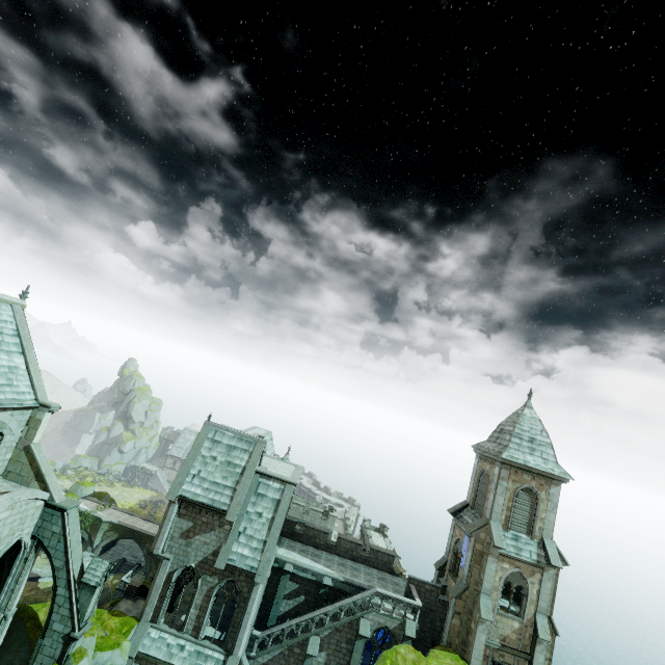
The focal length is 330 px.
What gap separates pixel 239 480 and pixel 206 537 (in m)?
4.49

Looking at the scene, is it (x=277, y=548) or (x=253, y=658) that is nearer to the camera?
(x=253, y=658)

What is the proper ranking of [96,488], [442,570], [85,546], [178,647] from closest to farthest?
[178,647]
[442,570]
[85,546]
[96,488]

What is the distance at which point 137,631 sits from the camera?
23.3m

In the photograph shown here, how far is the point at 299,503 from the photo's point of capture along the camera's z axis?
159 ft

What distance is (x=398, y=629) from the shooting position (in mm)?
24172

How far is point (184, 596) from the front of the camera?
28672mm

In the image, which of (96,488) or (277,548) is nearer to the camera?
(277,548)

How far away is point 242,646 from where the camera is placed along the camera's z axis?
23.5 metres

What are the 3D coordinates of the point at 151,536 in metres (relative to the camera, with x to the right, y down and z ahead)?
(-25.94, 29.21, 47.56)

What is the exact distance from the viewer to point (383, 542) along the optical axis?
1897 inches

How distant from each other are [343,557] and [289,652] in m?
8.16

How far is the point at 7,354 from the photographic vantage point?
21.1 m

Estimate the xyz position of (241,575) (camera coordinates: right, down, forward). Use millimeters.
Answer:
(-6699, 17877, 24500)

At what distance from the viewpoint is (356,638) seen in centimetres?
2391

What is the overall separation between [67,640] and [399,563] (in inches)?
1292

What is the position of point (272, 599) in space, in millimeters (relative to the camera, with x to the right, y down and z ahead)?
(-4849, 21630, 26984)

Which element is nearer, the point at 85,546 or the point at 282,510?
the point at 282,510

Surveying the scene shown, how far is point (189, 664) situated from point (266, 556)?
26.3 feet

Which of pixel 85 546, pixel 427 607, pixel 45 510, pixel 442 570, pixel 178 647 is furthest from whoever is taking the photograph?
pixel 85 546

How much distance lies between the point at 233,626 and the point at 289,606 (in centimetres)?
482

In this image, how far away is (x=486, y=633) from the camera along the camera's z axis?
2350 cm

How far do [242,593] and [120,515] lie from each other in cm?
3749
